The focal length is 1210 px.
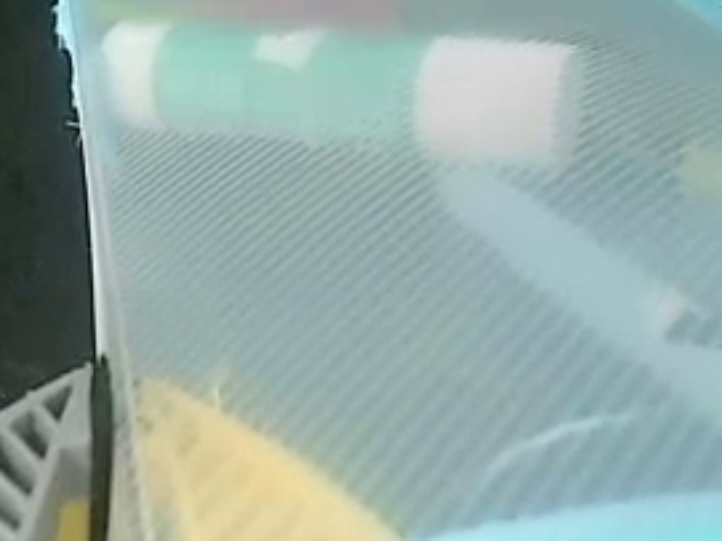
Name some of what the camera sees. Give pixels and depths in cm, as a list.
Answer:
- pouch (528, 299): 20.2 cm
- white-and-green stick (315, 81): 23.1 cm

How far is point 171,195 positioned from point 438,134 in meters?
0.053

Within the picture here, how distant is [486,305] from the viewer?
199mm

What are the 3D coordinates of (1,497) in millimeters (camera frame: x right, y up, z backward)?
(-32, -20, -107)

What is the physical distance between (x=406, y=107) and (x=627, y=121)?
0.042 meters

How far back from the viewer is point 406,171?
222 mm

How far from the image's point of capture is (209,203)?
0.208m

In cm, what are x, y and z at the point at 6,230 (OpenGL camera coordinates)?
(-7.9, 0.9, -26.3)

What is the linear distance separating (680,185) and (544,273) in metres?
0.037

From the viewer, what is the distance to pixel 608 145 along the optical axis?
0.760 feet

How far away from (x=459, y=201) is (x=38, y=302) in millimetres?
104

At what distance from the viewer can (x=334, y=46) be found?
0.773 ft

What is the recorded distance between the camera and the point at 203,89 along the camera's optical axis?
0.749 feet

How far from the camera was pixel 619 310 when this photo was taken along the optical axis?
8.02 inches

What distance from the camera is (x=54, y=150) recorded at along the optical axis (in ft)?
0.855
